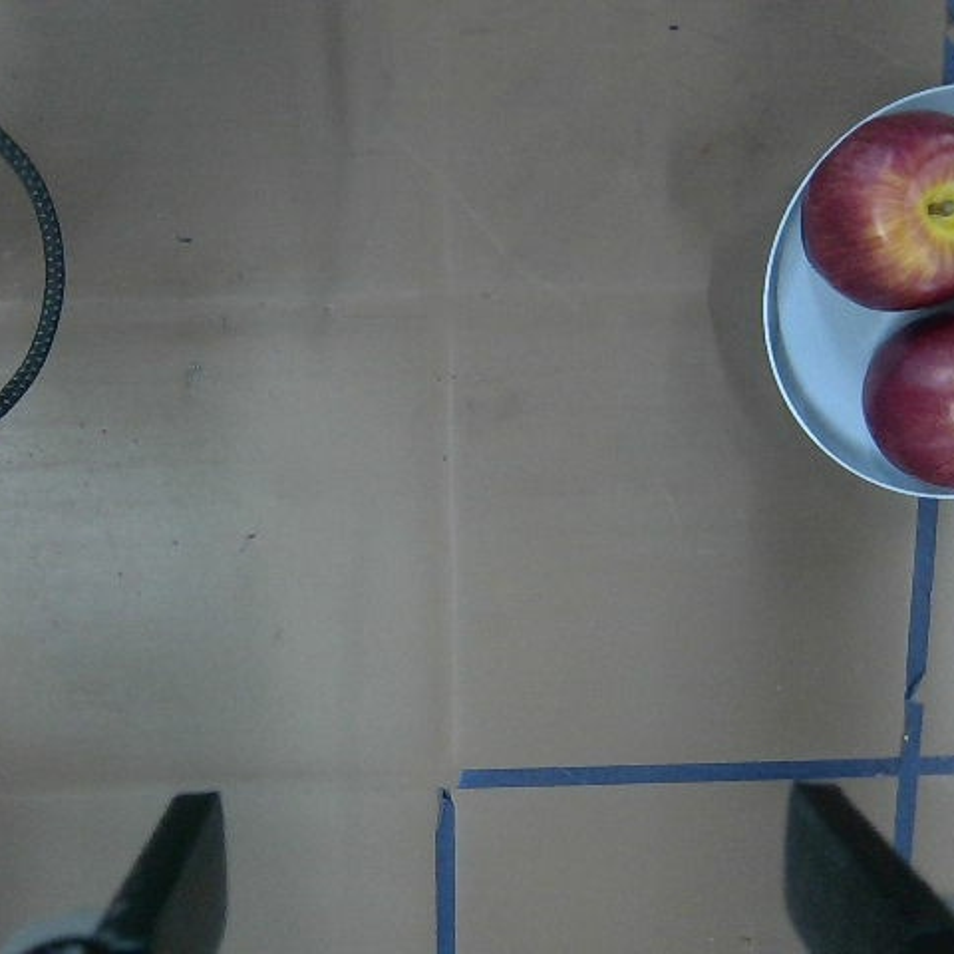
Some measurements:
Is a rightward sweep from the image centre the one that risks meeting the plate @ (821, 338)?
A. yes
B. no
A. yes
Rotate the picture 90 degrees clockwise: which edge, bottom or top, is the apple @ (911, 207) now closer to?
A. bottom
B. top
A. bottom
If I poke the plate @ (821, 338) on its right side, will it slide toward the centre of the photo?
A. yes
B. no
A. yes
